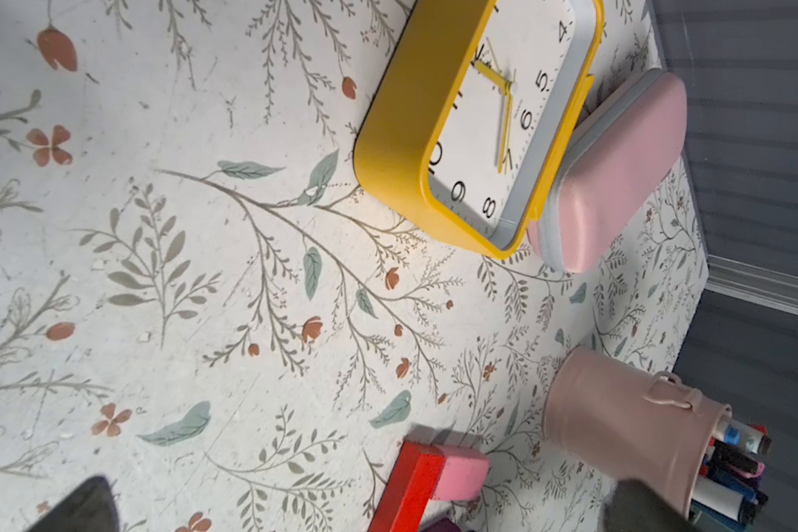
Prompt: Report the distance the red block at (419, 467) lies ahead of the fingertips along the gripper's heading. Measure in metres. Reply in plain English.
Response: Along the gripper's pointing direction, the red block at (419, 467) lies ahead of the fingertips by 0.138 m.

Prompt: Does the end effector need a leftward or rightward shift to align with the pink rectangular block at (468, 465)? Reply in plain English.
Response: Relative to my fingers, the pink rectangular block at (468, 465) is on my right.

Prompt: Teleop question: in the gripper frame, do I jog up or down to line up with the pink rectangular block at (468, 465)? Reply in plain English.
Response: In the tool frame, the vertical direction toward the pink rectangular block at (468, 465) is down.

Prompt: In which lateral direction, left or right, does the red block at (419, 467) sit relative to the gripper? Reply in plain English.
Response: The red block at (419, 467) lies to the gripper's right.

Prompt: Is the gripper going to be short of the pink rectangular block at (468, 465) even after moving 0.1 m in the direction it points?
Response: yes

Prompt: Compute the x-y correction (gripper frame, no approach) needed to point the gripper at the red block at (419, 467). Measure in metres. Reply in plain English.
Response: The alignment correction needed for the red block at (419, 467) in the tool frame is 0.031 m to the right and 0.164 m down.

